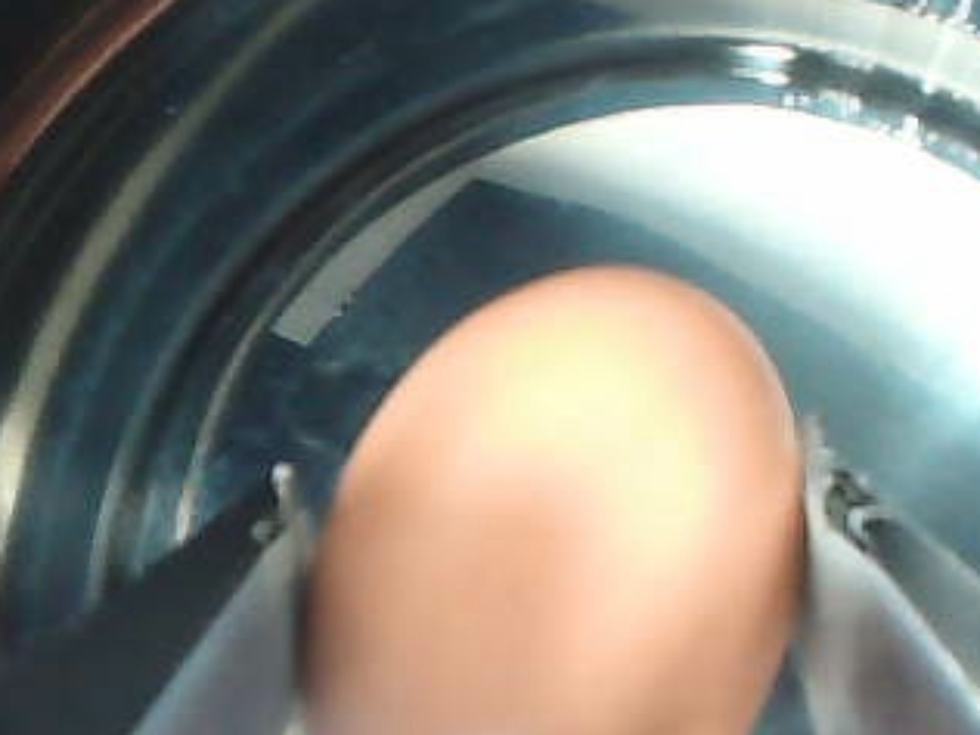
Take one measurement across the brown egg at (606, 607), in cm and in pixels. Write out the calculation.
Physical span ≈ 4.2 cm
Edges: (332, 516), (776, 664)
Apparent span = √((776 − 332)² + (664 − 516)²) = 468 px
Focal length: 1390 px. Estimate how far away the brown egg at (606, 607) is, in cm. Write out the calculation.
Distance from the camera = focal length × physical span ÷ apparent span = 1390 × 4.2 ÷ 468 = 12.5 cm
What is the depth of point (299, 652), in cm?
12.7
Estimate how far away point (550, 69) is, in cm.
16.9
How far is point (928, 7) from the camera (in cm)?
16.1
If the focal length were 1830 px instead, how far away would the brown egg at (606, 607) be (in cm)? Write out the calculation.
Distance from the camera = focal length × physical span ÷ apparent span = 1830 × 4.2 ÷ 468 = 16.4 cm
